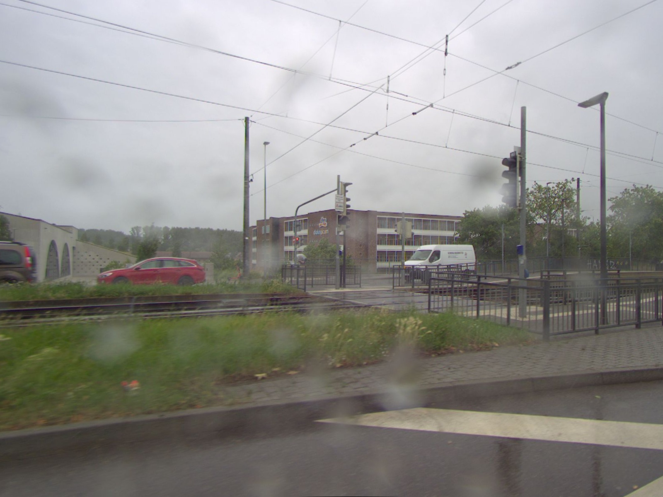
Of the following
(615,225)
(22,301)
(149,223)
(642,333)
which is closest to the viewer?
(642,333)

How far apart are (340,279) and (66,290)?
9.16 m

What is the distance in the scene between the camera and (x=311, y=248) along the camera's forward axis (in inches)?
1695

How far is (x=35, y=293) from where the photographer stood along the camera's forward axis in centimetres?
1113

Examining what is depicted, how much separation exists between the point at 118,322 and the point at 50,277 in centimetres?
858

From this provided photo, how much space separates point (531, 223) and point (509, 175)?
48.2 m

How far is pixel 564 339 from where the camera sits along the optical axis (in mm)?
6248

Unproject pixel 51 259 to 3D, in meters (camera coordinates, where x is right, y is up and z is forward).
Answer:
(-9.57, -0.35, 14.50)

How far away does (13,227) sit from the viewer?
3023 inches

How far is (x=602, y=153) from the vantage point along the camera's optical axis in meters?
8.07

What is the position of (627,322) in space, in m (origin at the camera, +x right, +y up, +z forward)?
(5.84, -1.40, 7.75)

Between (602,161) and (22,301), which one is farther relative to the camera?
(22,301)

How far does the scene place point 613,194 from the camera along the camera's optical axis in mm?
60181

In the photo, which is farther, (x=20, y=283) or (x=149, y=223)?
(x=149, y=223)

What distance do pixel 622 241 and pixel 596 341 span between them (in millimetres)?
69746

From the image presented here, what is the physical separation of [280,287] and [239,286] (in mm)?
1385

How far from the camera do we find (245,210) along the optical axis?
3159 centimetres

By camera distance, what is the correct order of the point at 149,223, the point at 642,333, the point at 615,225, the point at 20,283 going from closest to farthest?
1. the point at 642,333
2. the point at 20,283
3. the point at 149,223
4. the point at 615,225

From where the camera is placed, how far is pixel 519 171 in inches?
352

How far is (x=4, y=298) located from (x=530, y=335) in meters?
12.2

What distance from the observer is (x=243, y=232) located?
3146 cm

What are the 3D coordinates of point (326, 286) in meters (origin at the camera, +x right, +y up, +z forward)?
(-0.19, -1.41, 15.79)
